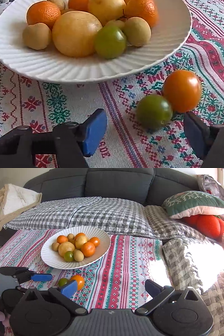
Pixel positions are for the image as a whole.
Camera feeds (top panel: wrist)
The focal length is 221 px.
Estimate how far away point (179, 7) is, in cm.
23.8
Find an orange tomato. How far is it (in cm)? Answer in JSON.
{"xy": [182, 90], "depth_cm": 17.1}
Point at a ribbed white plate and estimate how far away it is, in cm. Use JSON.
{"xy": [13, 50], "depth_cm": 17.5}
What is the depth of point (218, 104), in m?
0.187
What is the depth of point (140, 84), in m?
0.200
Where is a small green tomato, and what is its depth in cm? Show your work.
Location: (154, 111)
Edges: (142, 98), (164, 126)
Size in the image = √((164 − 142)² + (126 − 98)²) = 36 px
True size ≈ 2.7 cm
Depth = focal length × true size / size in the image = 221 × 2.7 / 36 = 16.6 cm
